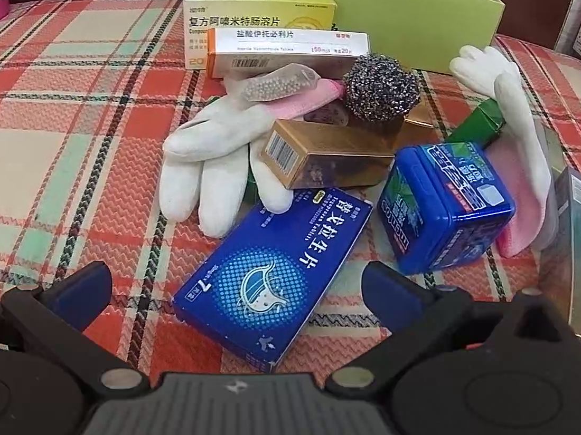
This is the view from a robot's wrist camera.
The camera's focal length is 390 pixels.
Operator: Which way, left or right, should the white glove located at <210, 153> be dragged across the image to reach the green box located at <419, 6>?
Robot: Right
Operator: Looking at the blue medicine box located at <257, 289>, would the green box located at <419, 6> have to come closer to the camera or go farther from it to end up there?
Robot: Closer
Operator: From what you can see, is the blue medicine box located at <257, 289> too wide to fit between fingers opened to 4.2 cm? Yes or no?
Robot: Yes
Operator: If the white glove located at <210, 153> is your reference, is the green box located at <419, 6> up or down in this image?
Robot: Up
